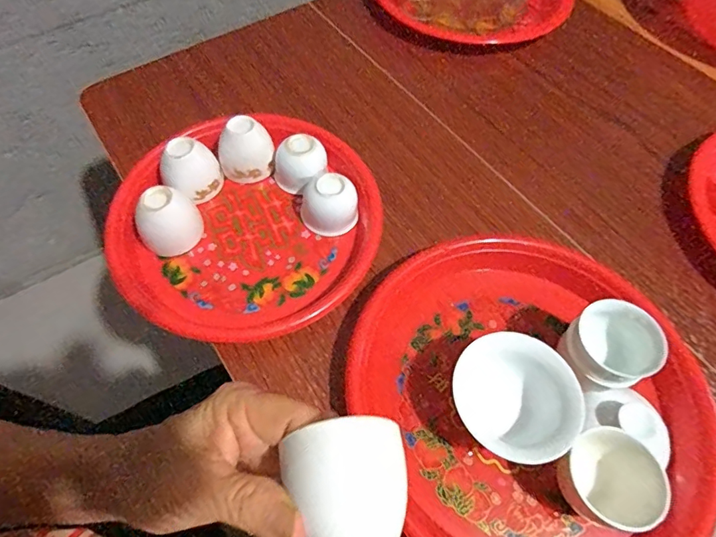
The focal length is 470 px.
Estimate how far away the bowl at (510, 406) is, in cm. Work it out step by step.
Opposite edges: (453, 398), (584, 398)
Actual size ≈ 9.4 cm
Size in pixels = 584 - 453 = 131 px
Depth = focal length * actual size / size in pixels = 470 * 9.4 / 131 = 33.7 cm
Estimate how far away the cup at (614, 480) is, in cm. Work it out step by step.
Opposite edges: (556, 479), (669, 479)
Actual size ≈ 7.4 cm
Size in pixels = 669 - 556 = 113 px
Depth = focal length * actual size / size in pixels = 470 * 7.4 / 113 = 30.8 cm
